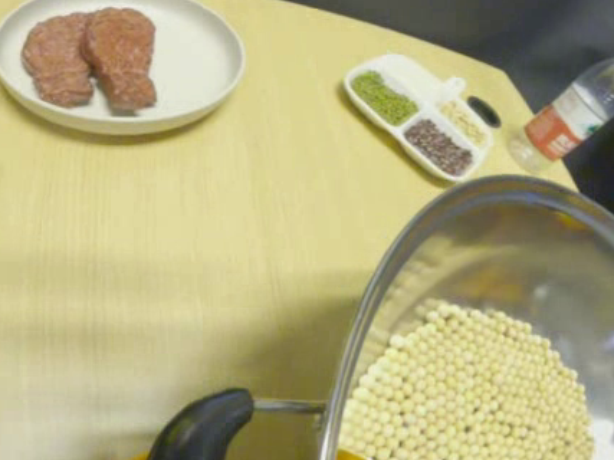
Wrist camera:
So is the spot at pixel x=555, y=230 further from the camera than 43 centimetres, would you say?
no

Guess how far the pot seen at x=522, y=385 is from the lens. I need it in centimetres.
I'd say 22.6 centimetres.

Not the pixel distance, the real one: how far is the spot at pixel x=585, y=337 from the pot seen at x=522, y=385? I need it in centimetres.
They're about 6.1 centimetres apart.

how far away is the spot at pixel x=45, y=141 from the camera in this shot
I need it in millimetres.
Maybe 247 millimetres.

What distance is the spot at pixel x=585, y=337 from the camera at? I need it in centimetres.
I'd say 24.4 centimetres.

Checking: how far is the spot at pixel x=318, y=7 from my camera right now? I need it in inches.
Approximately 18.7 inches.

